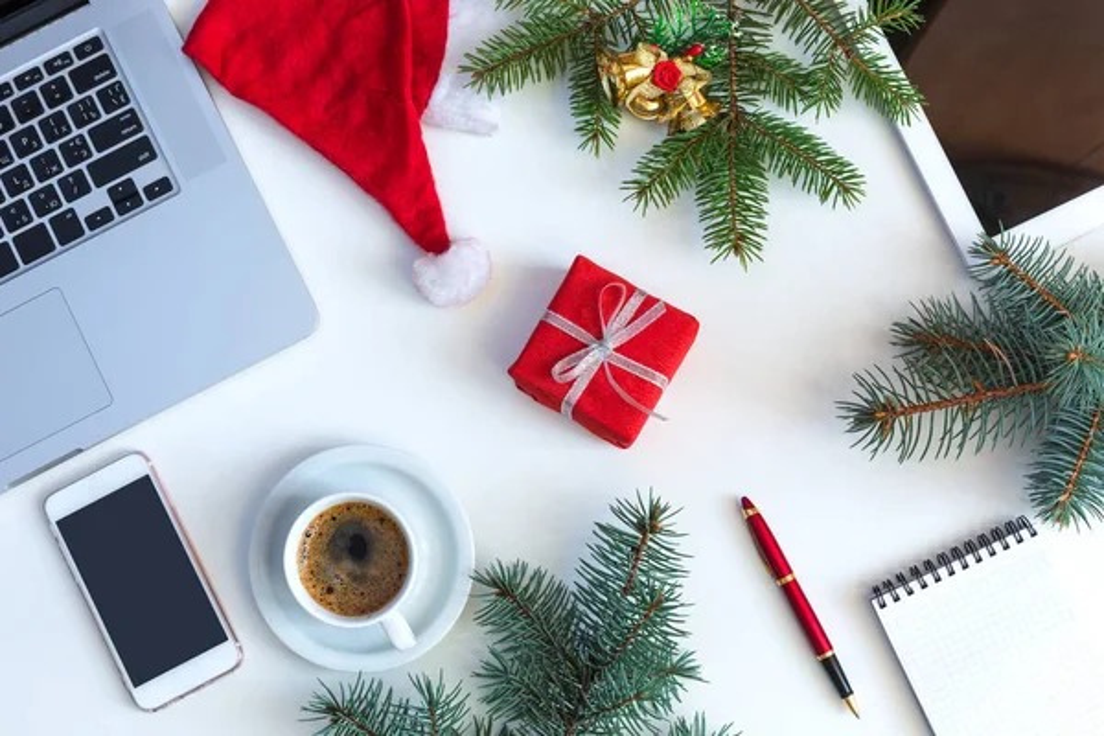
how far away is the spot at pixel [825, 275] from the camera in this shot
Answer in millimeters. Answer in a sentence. In this image, the depth of the spot at pixel [825, 275] is roughly 869 millimeters.
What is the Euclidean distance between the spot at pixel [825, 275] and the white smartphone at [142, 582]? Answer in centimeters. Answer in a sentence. The Euclidean distance from the spot at pixel [825, 275] to the white smartphone at [142, 582] measures 43.3 centimeters.
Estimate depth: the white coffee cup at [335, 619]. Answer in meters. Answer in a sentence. Looking through the camera, the white coffee cup at [335, 619] is about 0.809 meters away.
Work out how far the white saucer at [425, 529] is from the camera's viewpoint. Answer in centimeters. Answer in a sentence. The depth of the white saucer at [425, 529] is 85.1 centimeters.
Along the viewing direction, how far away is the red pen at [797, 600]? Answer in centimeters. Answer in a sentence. Looking through the camera, the red pen at [797, 600] is about 84.5 centimeters away.
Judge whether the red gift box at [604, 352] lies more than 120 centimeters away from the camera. No.
